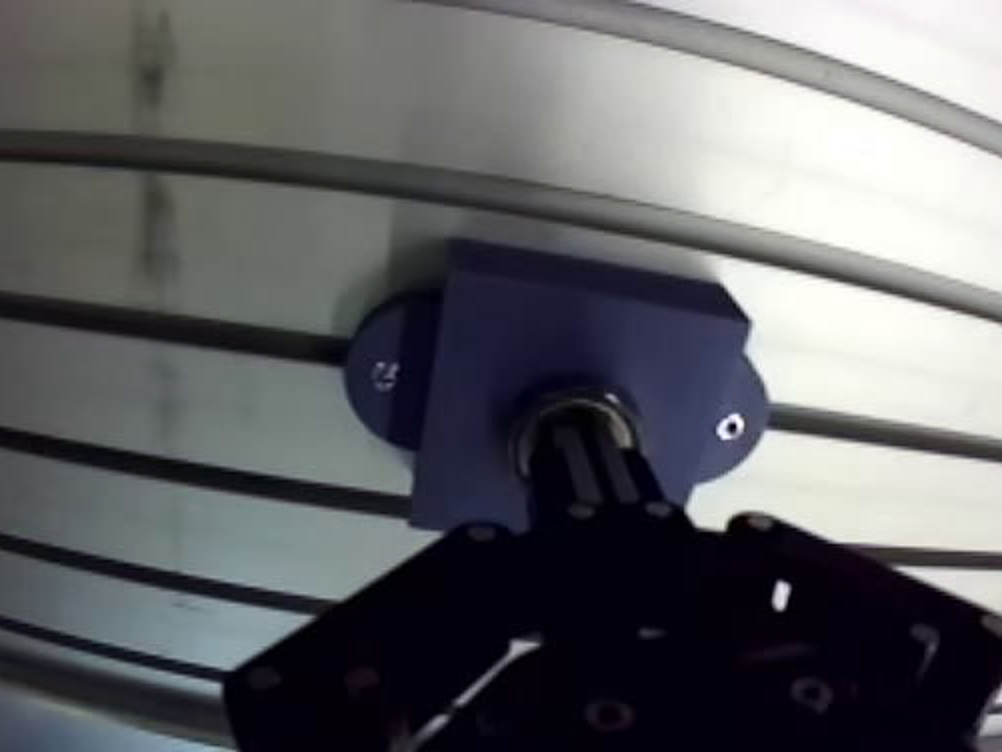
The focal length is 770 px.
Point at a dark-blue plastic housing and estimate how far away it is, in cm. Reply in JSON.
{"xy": [551, 331], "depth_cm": 17.9}
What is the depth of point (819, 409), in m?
0.222
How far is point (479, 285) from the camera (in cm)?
17.4
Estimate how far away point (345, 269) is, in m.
0.199
